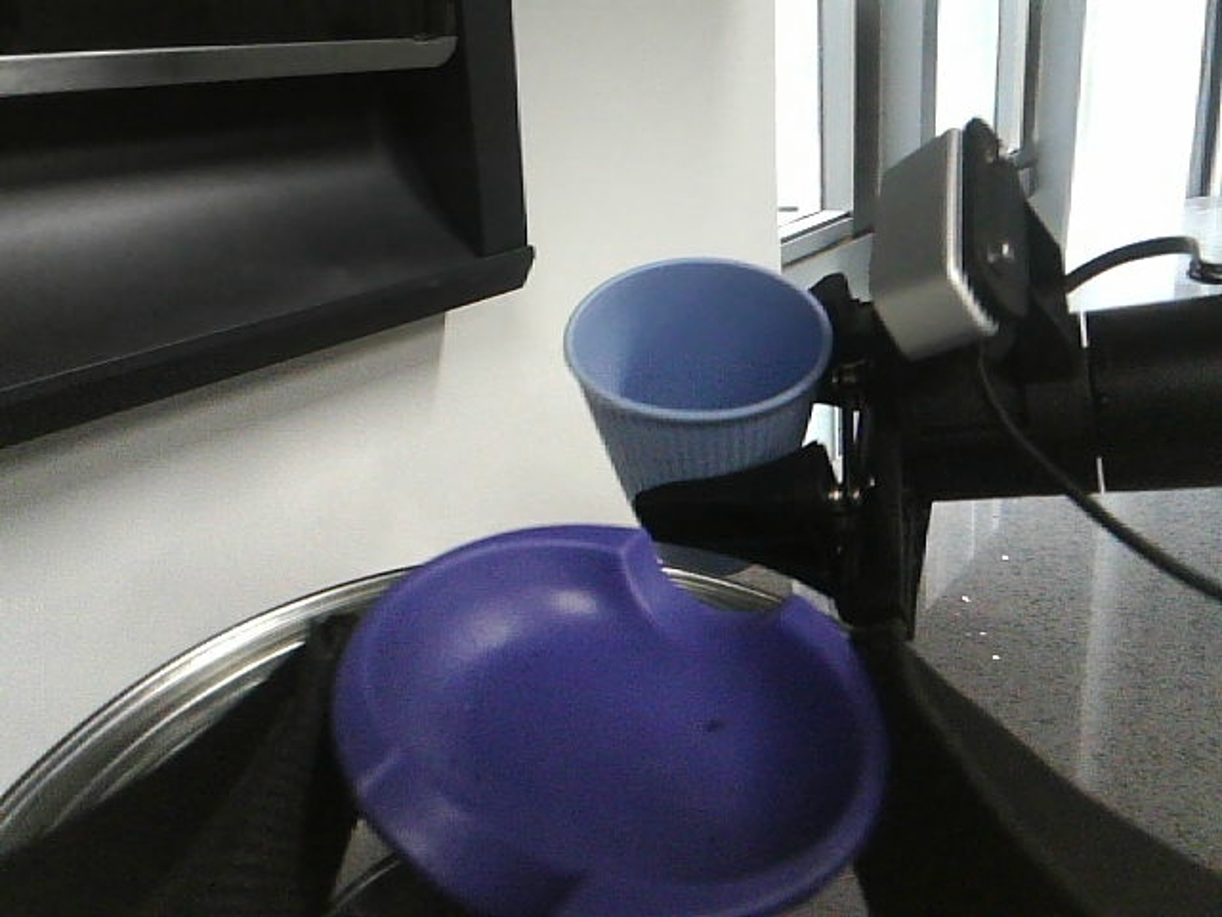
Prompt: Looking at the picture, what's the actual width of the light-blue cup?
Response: 86 mm.

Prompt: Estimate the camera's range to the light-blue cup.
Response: 368 mm.

